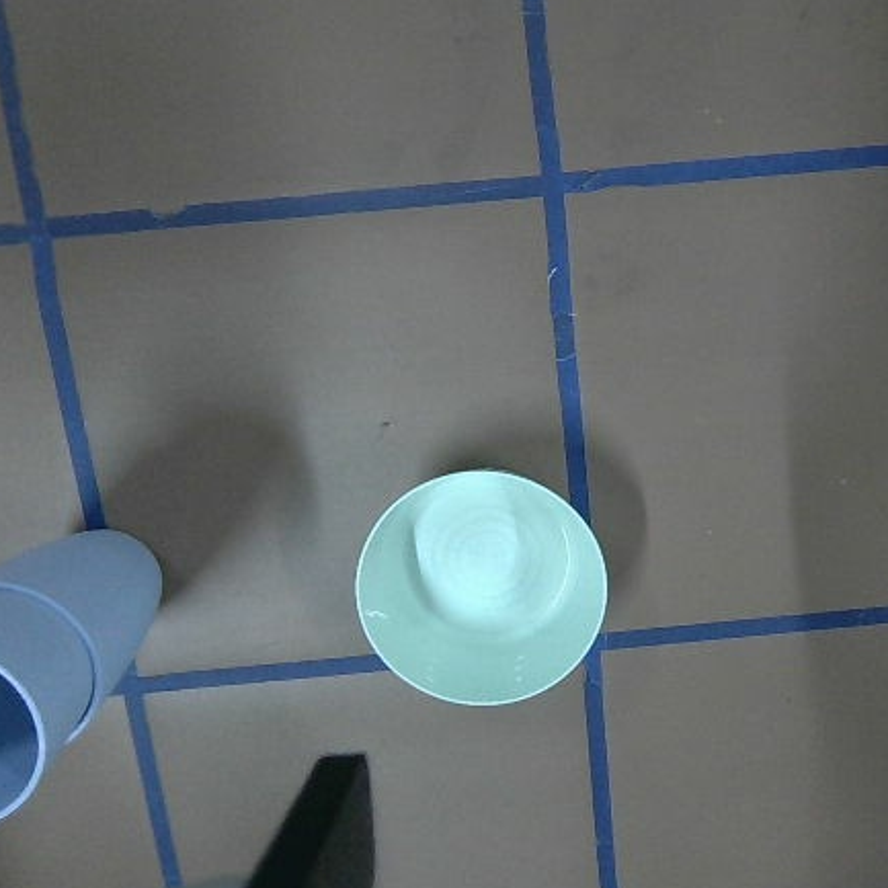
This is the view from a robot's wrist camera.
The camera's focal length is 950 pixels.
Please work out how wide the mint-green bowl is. 11.8 centimetres
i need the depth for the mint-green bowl 49.3 centimetres
